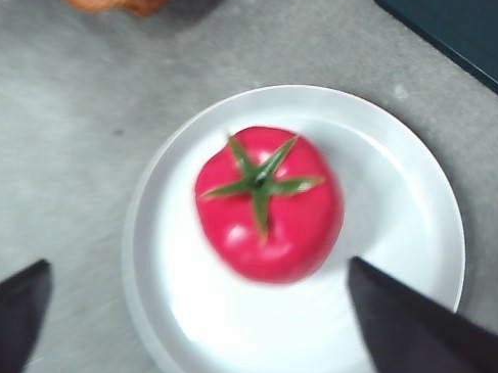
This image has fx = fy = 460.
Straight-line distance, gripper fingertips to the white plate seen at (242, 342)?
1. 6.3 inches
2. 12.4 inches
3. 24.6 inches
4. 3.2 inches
1. 6.3 inches
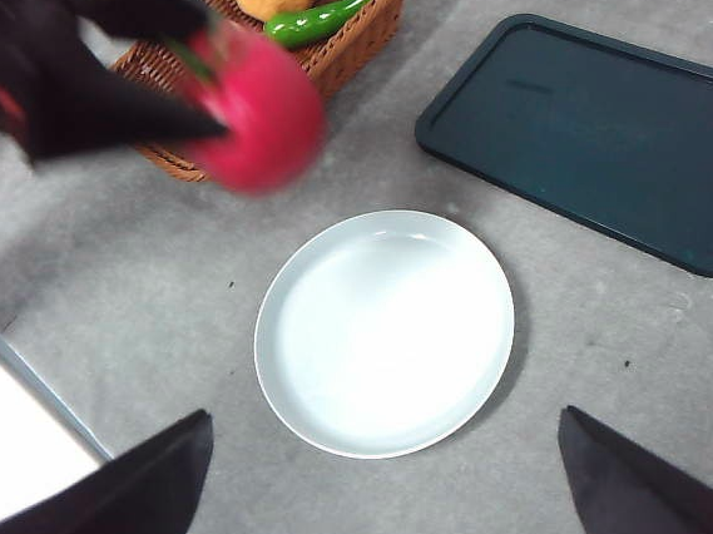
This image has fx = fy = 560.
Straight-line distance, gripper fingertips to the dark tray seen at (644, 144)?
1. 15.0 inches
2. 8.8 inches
1. 15.0 inches
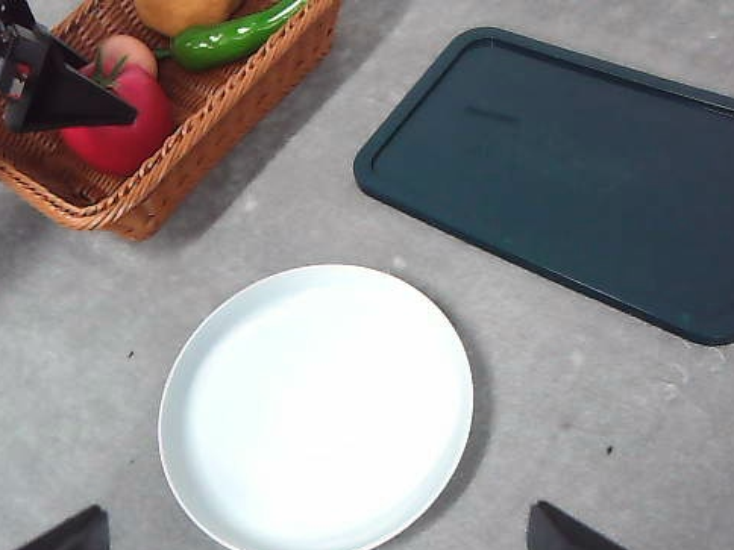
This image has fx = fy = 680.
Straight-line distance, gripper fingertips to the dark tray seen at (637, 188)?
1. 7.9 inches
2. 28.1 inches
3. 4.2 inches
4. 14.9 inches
4. 14.9 inches
